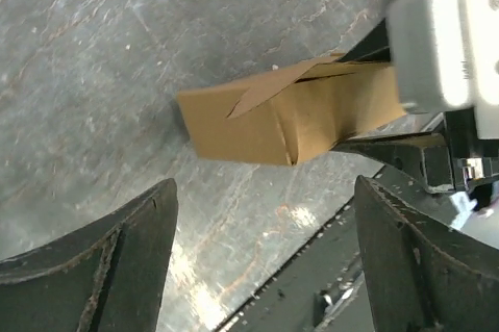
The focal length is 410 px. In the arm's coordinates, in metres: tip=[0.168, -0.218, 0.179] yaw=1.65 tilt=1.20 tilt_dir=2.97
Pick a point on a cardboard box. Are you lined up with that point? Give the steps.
Cardboard box: pixel (283, 116)
Going straight down, the gripper lands at: (138, 217)
Gap right in the picture ~ 0.045 m
Gap up in the picture ~ 0.051 m
Picture right, in the arm's axes = (cos(yaw), sin(yaw)) = (cos(1.65), sin(1.65)) = (-0.079, 0.997)
Picture up, in the arm's axes = (-sin(yaw), cos(yaw)) = (-0.997, -0.079)
Move = gap right * picture right + gap up * picture up = 0.045 * (-0.079, 0.997) + 0.051 * (-0.997, -0.079) = (-0.054, 0.041) m
New position = tip + move = (0.168, -0.218) + (-0.054, 0.041) = (0.114, -0.177) m
Length of the move = sqrt((-0.054)**2 + 0.041**2) = 0.068 m
Lined up (within 0.02 m)? 0.068 >= 0.02, so no
